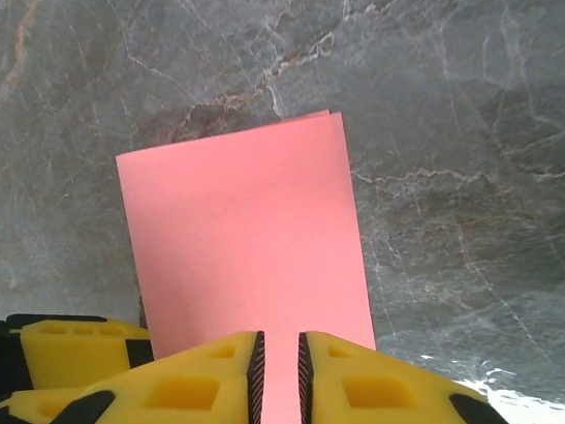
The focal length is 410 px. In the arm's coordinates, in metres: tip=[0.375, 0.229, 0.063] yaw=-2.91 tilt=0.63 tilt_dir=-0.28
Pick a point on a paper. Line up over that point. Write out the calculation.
Paper: at (243, 217)
Spot straight below the gripper: (356, 286)
Error right in the picture ≈ -0.042 m
Error up in the picture ≈ 0.019 m
Picture right, in the arm's axes = (cos(yaw), sin(yaw)) = (cos(-2.91), sin(-2.91)) = (-0.973, -0.230)
Picture up, in the arm's axes = (-sin(yaw), cos(yaw)) = (0.230, -0.973)
Move = error right × picture right + error up × picture up = -0.042 × (-0.973, -0.230) + 0.019 × (0.230, -0.973) = (0.045, -0.009) m
New position = tip + move = (0.375, 0.229) + (0.045, -0.009) = (0.420, 0.220) m
Distance to move = √(0.045² + (-0.009)²) = 0.046 m
Lined up before the move (within 0.02 m)? 0.046 ≥ 0.02, so no
